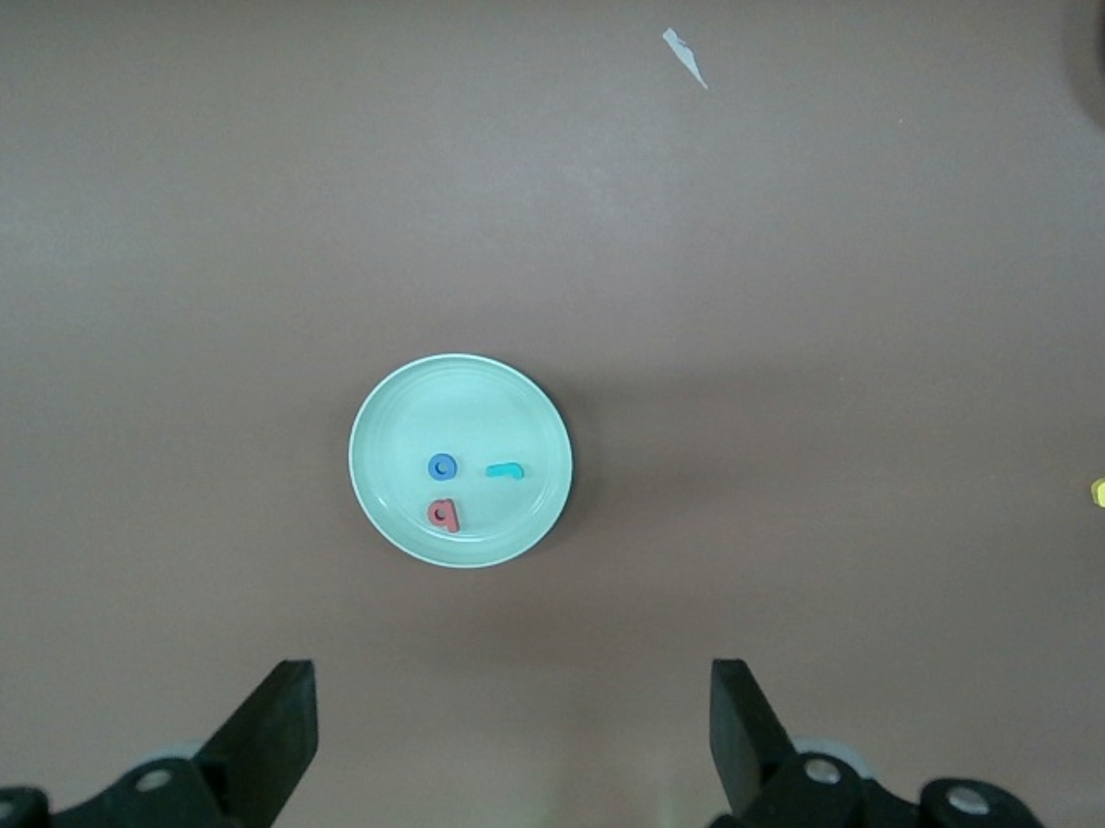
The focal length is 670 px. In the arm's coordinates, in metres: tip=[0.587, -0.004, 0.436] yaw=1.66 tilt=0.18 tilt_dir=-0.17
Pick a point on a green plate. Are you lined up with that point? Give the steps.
Green plate: pixel (522, 409)
Spot straight below the gripper: (568, 361)
Gap right in the picture ≈ -0.042 m
Gap up in the picture ≈ -0.040 m
Picture right, in the arm's axes = (cos(yaw), sin(yaw)) = (cos(1.66), sin(1.66)) = (-0.089, 0.996)
Picture up, in the arm's axes = (-sin(yaw), cos(yaw)) = (-0.996, -0.089)
Move = gap right × picture right + gap up × picture up = -0.042 × (-0.089, 0.996) + (-0.040) × (-0.996, -0.089) = (0.044, -0.038) m
New position = tip + move = (0.587, -0.004) + (0.044, -0.038) = (0.631, -0.042) m
Distance to move = √(0.044² + (-0.038)²) = 0.058 m
Lined up (within 0.02 m)? 0.058 ≥ 0.02, so no
